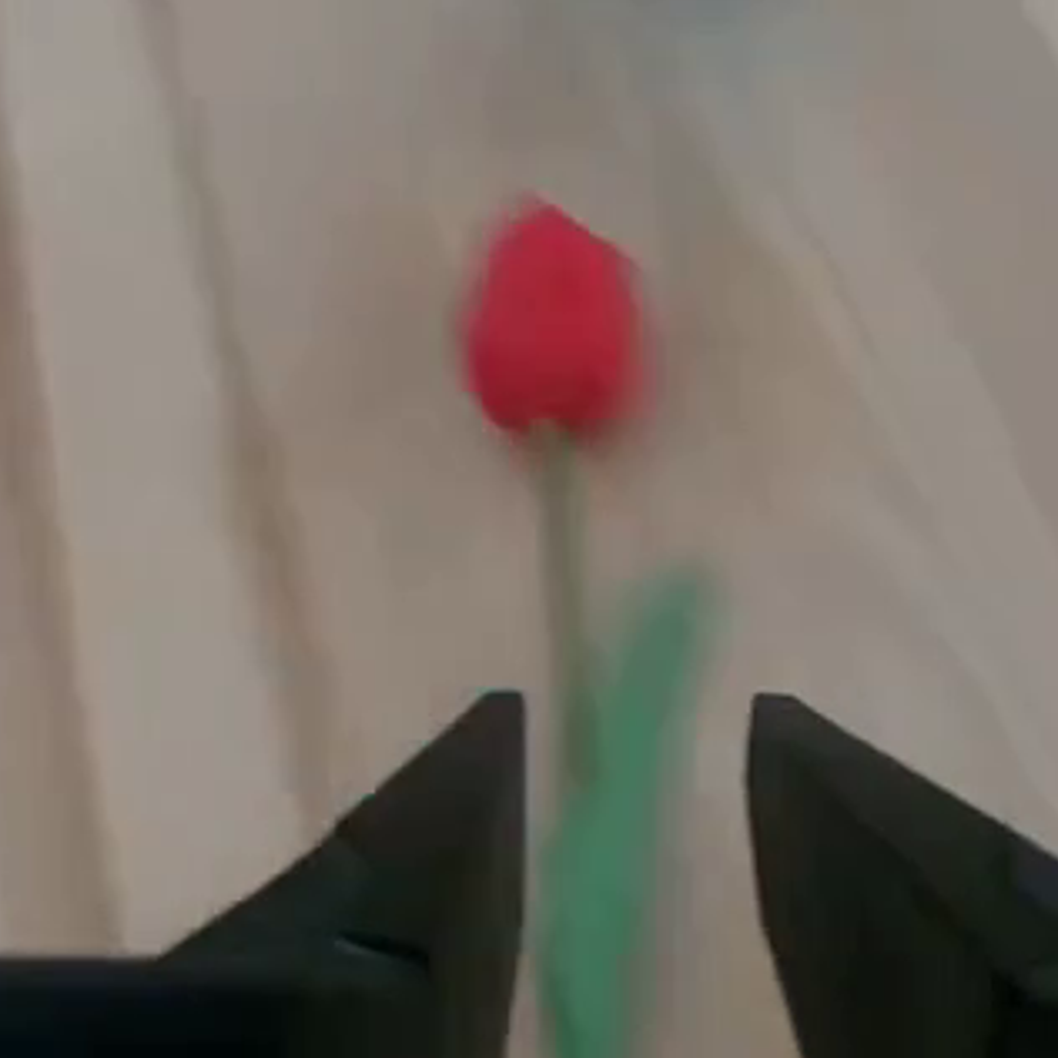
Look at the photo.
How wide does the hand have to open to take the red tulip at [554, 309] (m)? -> 0.032 m
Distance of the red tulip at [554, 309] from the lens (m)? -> 0.194 m
